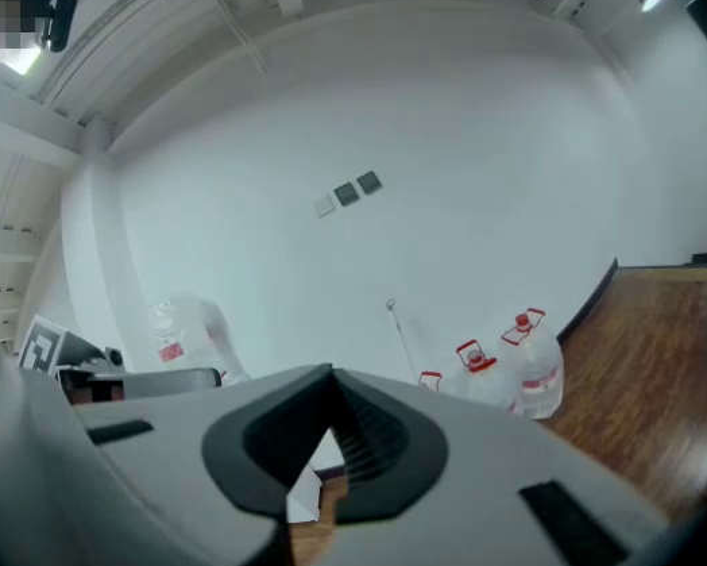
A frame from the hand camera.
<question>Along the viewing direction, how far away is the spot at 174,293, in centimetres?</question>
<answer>88.8 cm</answer>
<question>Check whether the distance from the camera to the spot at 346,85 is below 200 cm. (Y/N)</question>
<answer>Y</answer>
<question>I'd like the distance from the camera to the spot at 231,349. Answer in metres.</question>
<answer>0.919 m</answer>
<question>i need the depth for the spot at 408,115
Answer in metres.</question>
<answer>0.843 m</answer>
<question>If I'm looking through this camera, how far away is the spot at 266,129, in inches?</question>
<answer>32.6 in</answer>
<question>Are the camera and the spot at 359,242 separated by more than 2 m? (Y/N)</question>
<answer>N</answer>
